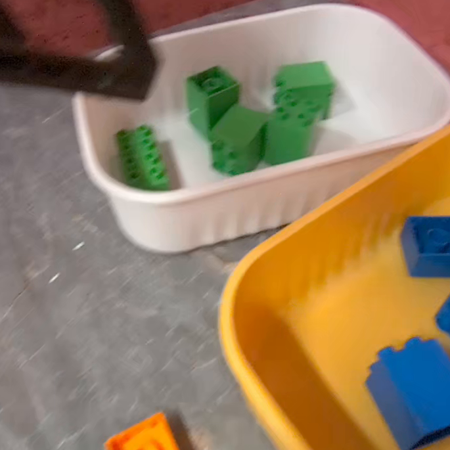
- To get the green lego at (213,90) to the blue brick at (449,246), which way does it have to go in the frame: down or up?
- Down
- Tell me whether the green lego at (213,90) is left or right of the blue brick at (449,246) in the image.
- Left
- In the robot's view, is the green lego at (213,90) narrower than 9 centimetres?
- Yes
